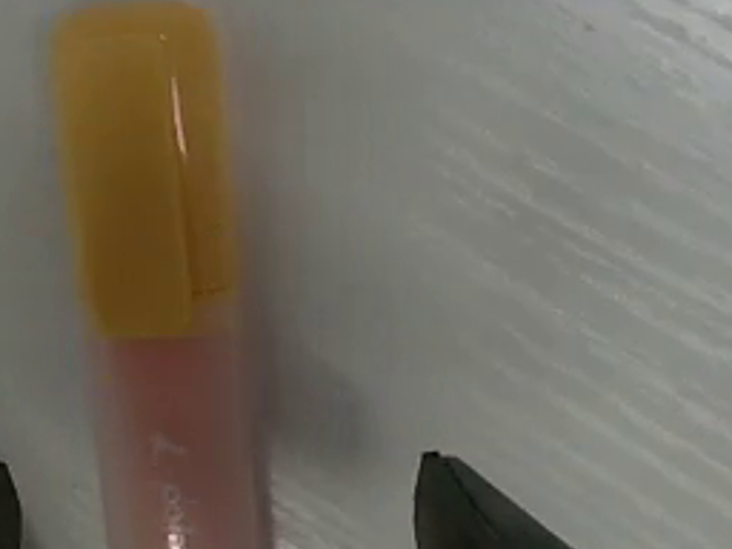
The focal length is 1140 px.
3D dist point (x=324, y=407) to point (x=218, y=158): 43 millimeters
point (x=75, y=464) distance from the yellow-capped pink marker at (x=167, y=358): 34 millimeters
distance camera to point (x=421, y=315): 168 millimeters
